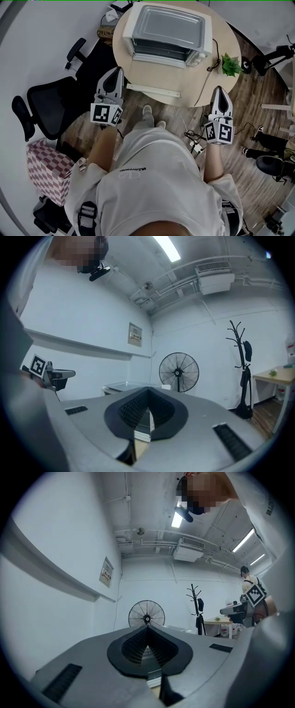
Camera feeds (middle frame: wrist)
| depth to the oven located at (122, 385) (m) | 0.487 |
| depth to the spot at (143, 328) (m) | 2.047 |
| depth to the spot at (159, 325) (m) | 2.225 |
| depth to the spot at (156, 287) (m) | 1.517 |
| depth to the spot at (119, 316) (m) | 1.411 |
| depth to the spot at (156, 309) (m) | 2.207 |
